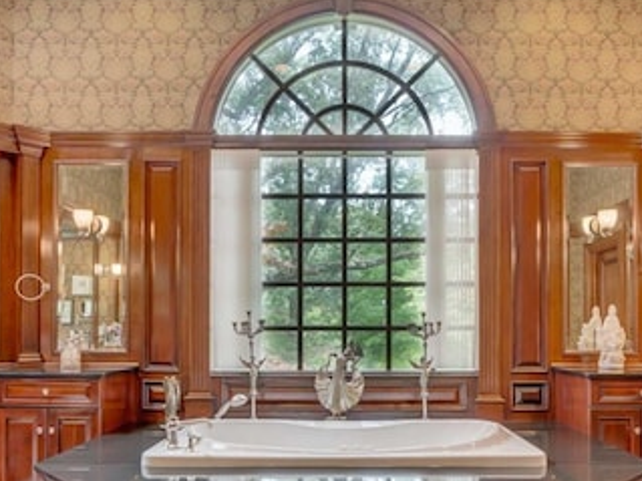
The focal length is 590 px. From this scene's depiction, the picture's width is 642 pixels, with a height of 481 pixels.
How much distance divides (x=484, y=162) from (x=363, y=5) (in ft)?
4.47

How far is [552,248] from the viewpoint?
13.2ft

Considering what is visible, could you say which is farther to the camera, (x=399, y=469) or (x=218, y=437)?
(x=218, y=437)

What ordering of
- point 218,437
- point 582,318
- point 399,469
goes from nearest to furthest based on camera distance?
point 399,469 → point 218,437 → point 582,318

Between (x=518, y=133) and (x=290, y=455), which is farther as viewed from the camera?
(x=518, y=133)

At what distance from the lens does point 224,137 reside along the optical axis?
4230mm

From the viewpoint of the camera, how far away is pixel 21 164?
424cm

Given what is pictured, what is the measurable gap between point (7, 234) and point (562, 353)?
12.8 ft

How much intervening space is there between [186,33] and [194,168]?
948 millimetres

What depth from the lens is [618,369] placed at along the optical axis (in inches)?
145

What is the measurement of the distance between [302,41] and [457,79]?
1.14 metres

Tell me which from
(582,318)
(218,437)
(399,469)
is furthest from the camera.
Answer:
(582,318)

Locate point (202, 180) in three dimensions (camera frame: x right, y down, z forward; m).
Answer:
(-0.81, -0.40, 4.20)

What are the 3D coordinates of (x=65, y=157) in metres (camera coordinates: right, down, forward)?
(-1.77, -0.55, 4.30)

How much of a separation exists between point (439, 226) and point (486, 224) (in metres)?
0.33

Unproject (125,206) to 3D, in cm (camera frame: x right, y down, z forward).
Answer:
(-135, -22, 425)

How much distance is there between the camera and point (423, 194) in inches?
168

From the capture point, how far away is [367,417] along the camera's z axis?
3.70 meters

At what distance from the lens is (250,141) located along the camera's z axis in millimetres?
4243

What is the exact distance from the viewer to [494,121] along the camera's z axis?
13.6 feet

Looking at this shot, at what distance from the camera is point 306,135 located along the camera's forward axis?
4243 mm

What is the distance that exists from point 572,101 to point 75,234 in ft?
11.8
